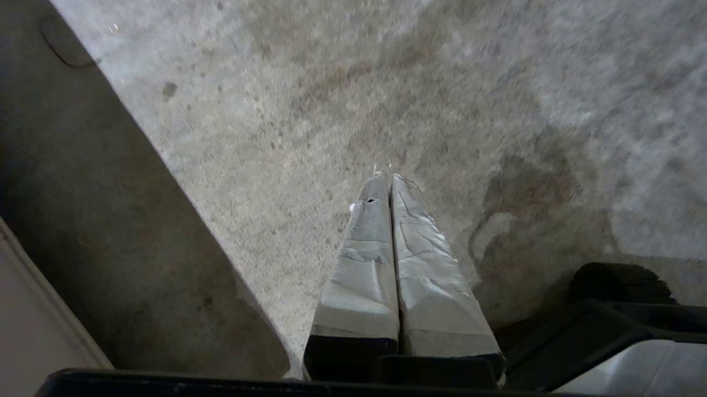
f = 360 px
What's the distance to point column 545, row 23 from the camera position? Close to 489 millimeters.
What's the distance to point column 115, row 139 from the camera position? Close to 532 millimeters.
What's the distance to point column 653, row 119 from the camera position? Close to 501 millimeters.
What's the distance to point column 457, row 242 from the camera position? Close to 538 millimeters.
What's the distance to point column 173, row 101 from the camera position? Close to 522 millimeters.
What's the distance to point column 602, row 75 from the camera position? Close to 495 millimeters.
